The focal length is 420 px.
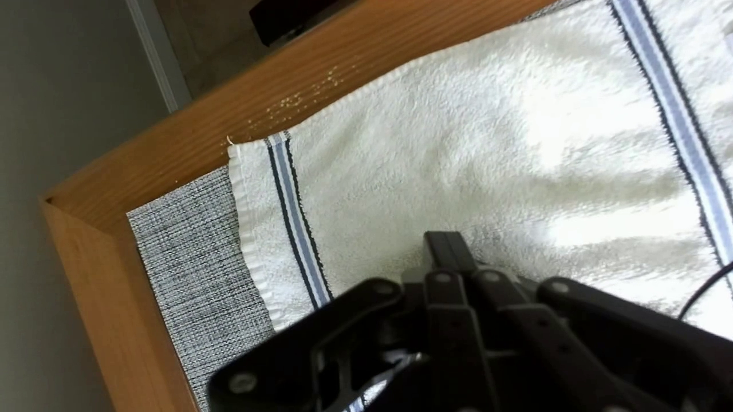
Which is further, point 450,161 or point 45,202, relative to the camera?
point 45,202

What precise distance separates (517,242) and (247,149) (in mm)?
186

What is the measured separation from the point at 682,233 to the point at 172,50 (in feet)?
3.685

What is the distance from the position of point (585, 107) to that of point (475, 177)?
6.9 centimetres

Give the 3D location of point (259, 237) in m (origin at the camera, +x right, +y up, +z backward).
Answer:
(-0.076, -0.020, -0.289)

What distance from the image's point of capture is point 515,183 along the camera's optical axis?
0.789 ft

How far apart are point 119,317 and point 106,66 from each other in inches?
27.48

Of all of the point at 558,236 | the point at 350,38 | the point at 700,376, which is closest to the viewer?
the point at 700,376

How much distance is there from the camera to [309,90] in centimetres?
28.2

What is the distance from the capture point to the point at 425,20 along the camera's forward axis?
259 millimetres

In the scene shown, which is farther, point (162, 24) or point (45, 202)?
point (162, 24)

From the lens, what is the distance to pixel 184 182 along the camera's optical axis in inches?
12.36

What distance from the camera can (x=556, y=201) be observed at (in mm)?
235

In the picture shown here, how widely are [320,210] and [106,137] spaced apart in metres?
0.675

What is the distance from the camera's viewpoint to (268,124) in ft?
0.958

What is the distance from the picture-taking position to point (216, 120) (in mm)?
304

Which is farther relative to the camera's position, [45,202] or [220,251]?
[45,202]

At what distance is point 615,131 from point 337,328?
19.9 centimetres

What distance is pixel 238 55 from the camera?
1.007 metres

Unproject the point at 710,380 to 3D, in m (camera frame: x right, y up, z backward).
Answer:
(0.071, -0.036, -0.088)

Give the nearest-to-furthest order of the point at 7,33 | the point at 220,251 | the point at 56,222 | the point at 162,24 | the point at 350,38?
the point at 350,38 → the point at 220,251 → the point at 56,222 → the point at 7,33 → the point at 162,24

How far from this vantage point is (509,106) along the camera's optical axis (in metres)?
0.238

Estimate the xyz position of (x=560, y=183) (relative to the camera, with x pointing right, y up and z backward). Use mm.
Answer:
(106, 14, -234)
